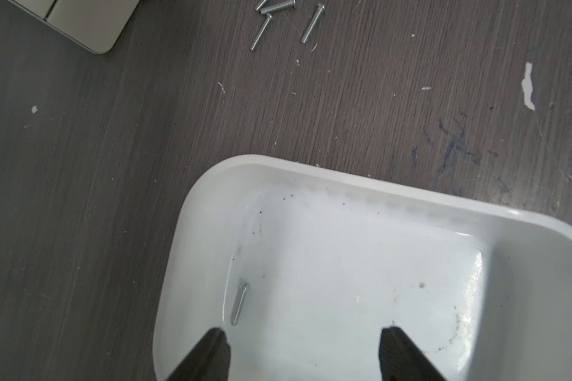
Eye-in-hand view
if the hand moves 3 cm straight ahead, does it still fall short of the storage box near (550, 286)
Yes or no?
Yes

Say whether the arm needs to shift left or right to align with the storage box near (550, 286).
Right

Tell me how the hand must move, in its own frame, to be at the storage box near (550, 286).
Right by 15.3 cm; down by 3.1 cm; forward by 5.7 cm

